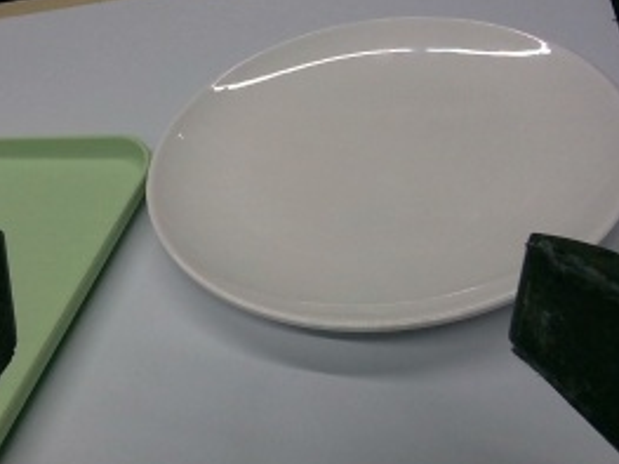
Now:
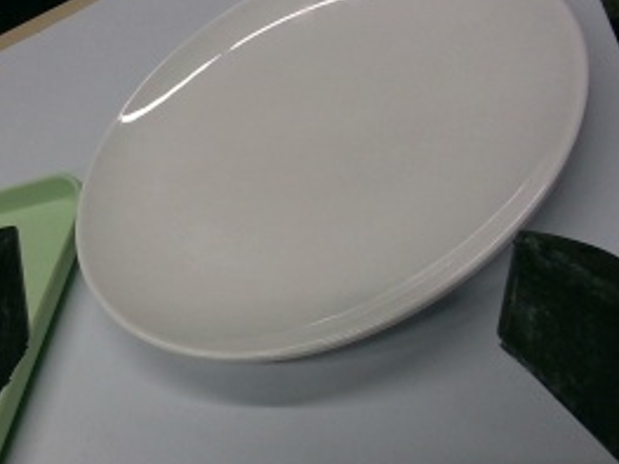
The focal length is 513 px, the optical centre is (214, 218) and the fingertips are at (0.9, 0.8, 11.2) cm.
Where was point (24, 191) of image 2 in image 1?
[80, 144]
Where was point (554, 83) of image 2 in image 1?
[611, 166]
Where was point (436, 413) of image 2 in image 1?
[472, 399]
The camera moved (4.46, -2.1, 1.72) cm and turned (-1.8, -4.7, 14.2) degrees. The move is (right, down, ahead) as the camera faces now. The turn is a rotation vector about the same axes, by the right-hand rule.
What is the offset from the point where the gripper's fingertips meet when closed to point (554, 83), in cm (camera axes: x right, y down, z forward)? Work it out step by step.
In image 1: (611, 166)
Lens distortion: small
Without the rotation = (611, 166) rotated by (1.8, 4.7, -14.2) degrees = (656, 37)
Parallax in x = 656 − 554 = 102 px
Pixels from centre = 656 − 214 = 442 px
Depth = (focal length × move right − pixels from centre × move ahead) / parallax = (513 × 4.46 − 442 × 1.72) / 102 = (2287.98 − 760.24) / 102 = 1527.74 / 102 = 15.0 cm
Right of the camera ≈ 10.1 cm
Down from the camera ≈ -4.0 cm
From the fingertips = (right, down, depth) − fingertips = (10.1, -4.0, 15.0) − (0.9, 0.8, 11.2) = (9.2, -4.8, 3.8) cm
Between the fingers? no
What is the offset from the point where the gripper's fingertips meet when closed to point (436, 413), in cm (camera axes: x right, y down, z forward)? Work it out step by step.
In image 1: (472, 399)
Lens distortion: small
Without the rotation = (472, 399) rotated by (1.8, 4.7, -14.2) degrees = (561, 313)
Parallax in x = 561 − 436 = 125 px
Pixels from centre = 561 − 214 = 347 px
Depth = (focal length × move right − pixels from centre × move ahead) / parallax = (513 × 4.46 − 347 × 1.72) / 125 = (2287.98 − 596.84) / 125 = 1691.14 / 125 = 13.5 cm
Right of the camera = (x − centre x) × depth / focal length = (436 − 214) × 13.5 / 513 = 5.8 cm
Down from the camera = (y − centre y) × depth / focal length = (413 − 218) × 13.5 / 513 = 5.1 cm
From the fingertips = (right, down, depth) − fingertips = (5.8, 5.1, 13.5) − (0.9, 0.8, 11.2) = (4.9, 4.3, 2.3) cm
Between the fingers? no
